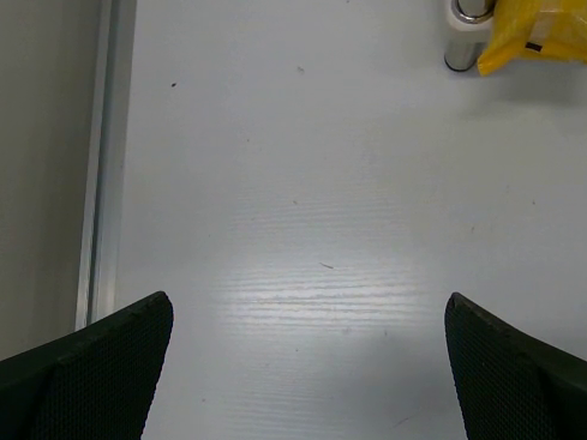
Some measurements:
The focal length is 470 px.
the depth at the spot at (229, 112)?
41.3 cm
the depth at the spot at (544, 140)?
35.8 cm
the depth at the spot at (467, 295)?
34.2 cm
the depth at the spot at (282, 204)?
38.5 cm
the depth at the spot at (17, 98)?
43.5 cm
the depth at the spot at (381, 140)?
38.2 cm
